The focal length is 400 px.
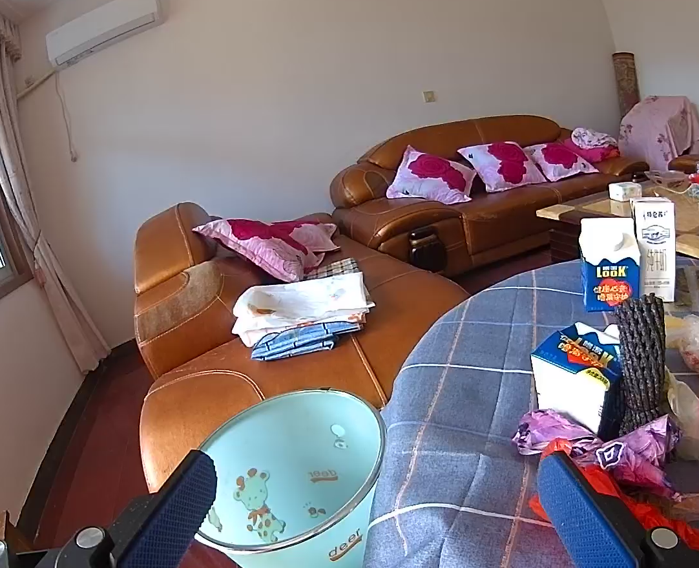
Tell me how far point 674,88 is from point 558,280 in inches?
168.13

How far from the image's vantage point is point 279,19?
237.5cm

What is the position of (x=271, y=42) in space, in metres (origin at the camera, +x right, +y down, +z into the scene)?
(-0.564, -1.719, 2.406)

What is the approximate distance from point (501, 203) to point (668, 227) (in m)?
1.833

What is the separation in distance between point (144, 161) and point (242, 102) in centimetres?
75.4

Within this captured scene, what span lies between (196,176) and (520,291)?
2.443m

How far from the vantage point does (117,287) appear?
2.413 metres

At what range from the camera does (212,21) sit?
2.238m

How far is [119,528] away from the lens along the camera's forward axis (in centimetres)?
6.5

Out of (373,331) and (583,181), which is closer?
(373,331)

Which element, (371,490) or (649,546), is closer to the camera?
(649,546)

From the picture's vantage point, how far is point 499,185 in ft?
7.679

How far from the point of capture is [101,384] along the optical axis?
2239 mm

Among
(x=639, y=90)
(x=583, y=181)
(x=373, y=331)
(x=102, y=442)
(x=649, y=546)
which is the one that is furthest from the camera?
(x=639, y=90)

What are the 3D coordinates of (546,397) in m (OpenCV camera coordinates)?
(0.159, 0.087, 0.284)

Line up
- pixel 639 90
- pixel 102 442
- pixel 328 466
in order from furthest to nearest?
pixel 639 90 → pixel 102 442 → pixel 328 466

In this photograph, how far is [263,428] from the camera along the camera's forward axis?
450mm

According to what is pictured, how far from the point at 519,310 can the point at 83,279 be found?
2743 millimetres

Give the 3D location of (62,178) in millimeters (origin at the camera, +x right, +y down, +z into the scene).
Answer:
(-1943, -799, 2138)

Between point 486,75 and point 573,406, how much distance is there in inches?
132.81

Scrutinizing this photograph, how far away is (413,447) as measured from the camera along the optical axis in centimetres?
29.4

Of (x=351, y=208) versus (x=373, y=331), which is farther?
(x=351, y=208)

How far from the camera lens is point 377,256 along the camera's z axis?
1674mm
